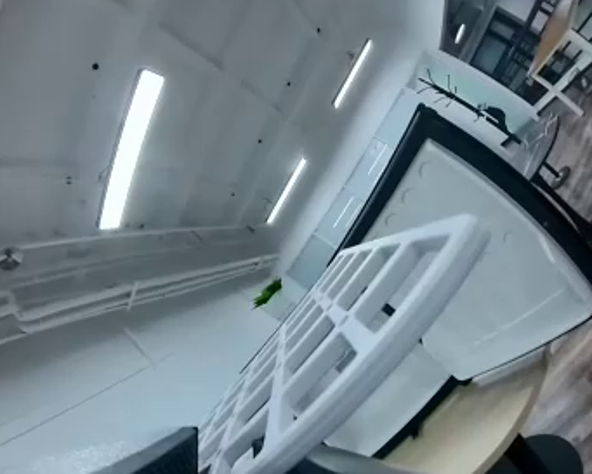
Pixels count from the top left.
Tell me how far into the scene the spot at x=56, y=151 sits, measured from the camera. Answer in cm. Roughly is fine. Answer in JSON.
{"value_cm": 172}

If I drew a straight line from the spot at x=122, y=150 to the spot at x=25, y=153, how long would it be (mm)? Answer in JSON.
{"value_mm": 992}

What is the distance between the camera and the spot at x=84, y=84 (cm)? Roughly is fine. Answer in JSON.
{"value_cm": 170}

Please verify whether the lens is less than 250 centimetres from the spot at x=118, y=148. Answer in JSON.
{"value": true}

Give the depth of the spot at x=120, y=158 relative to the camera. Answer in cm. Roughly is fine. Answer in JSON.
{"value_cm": 156}

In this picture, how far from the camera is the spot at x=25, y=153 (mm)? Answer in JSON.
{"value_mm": 1473}

